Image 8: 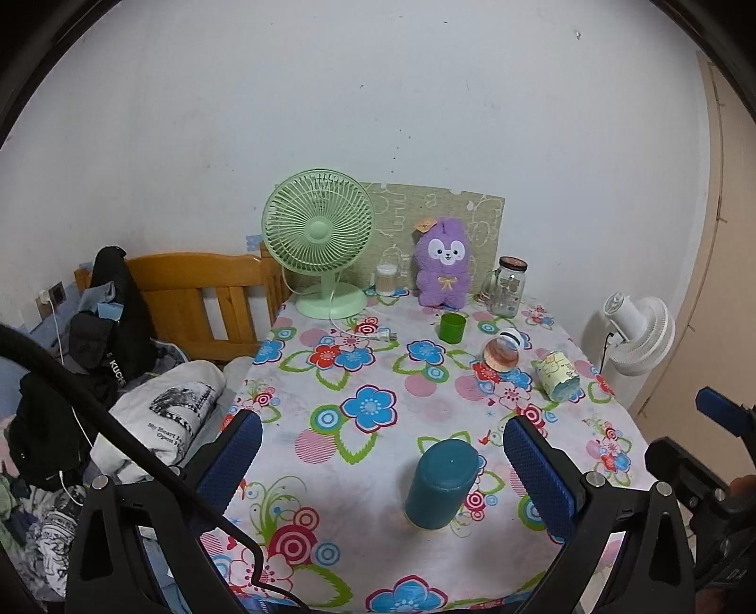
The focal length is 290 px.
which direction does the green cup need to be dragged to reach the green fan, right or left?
left
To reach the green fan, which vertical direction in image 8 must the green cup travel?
up
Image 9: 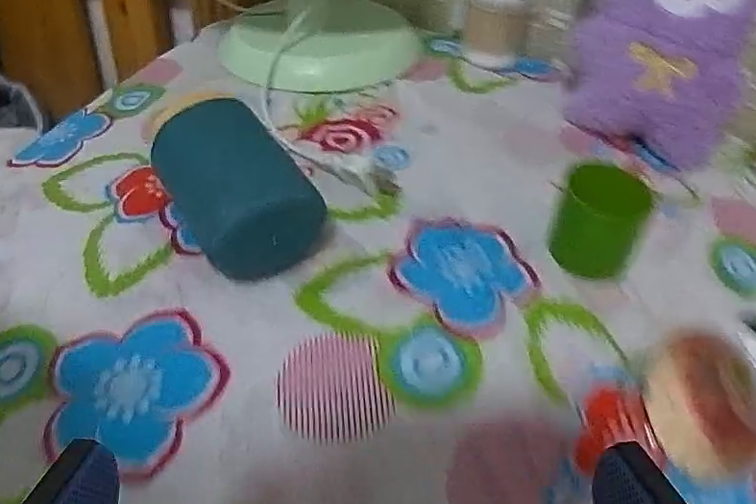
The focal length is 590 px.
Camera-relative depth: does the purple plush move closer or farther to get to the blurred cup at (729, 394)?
closer
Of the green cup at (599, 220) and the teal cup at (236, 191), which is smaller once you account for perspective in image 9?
the green cup
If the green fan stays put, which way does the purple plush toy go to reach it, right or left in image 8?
left
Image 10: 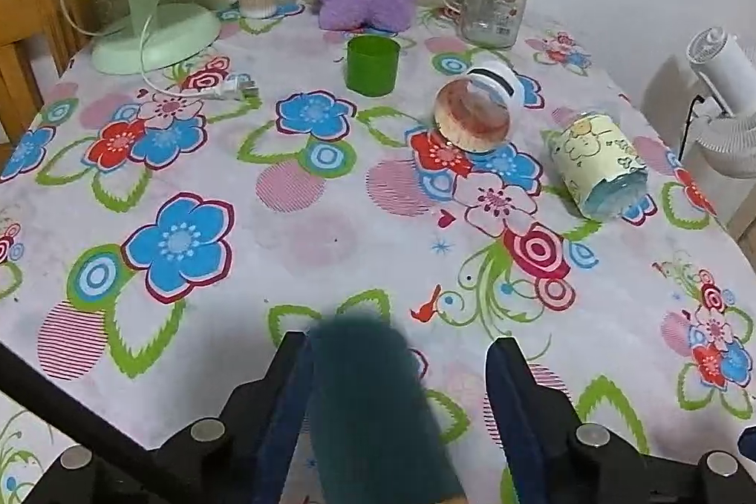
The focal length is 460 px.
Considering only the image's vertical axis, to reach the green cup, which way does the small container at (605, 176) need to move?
up
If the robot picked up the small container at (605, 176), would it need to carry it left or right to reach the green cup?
left
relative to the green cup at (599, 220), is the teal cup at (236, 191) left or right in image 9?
left
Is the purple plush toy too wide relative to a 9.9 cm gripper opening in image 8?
yes
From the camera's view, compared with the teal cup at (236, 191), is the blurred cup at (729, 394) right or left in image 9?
right
